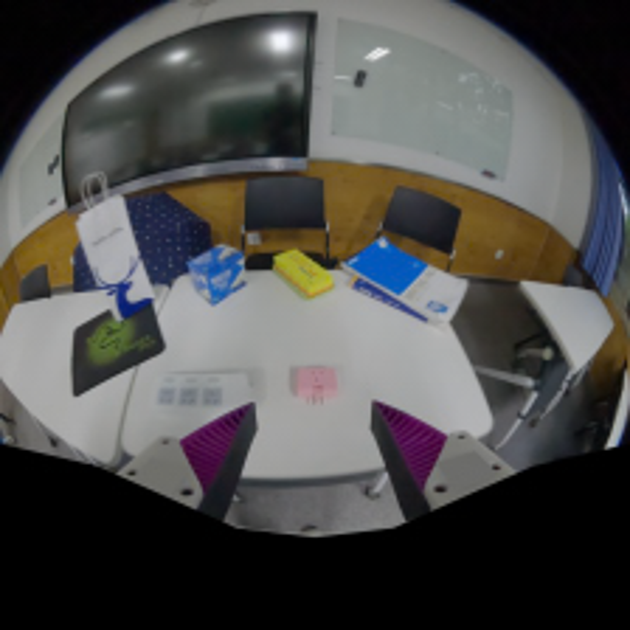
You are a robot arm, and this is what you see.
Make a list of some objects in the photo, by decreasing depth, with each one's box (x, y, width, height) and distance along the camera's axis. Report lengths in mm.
- black chair: [377, 186, 84, 81], 1235 mm
- black chair: [242, 177, 93, 93], 1186 mm
- blue book: [343, 236, 85, 59], 660 mm
- blue book: [352, 278, 76, 43], 600 mm
- yellow box: [273, 250, 62, 48], 579 mm
- blue tissue box: [188, 245, 57, 59], 502 mm
- pink power adapter: [295, 368, 43, 37], 389 mm
- white power strip: [152, 371, 101, 45], 353 mm

